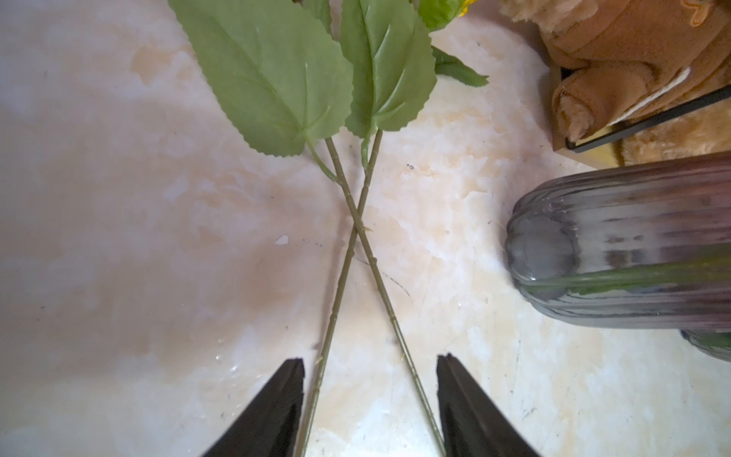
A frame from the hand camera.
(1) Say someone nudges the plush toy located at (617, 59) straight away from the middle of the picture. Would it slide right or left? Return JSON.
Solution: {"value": "right"}
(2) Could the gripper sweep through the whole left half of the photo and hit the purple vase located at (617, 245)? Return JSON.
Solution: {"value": "no"}
